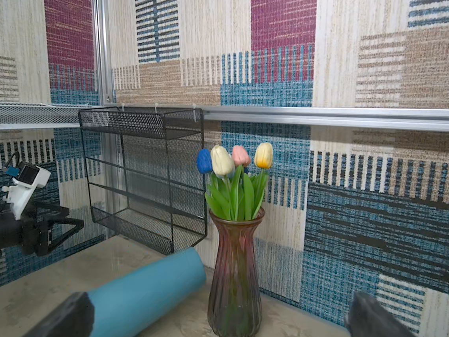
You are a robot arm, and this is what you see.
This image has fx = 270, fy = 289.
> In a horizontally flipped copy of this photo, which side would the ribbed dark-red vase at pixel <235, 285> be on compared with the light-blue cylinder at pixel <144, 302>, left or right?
Left
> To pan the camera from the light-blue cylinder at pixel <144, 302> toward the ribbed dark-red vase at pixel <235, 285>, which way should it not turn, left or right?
Left
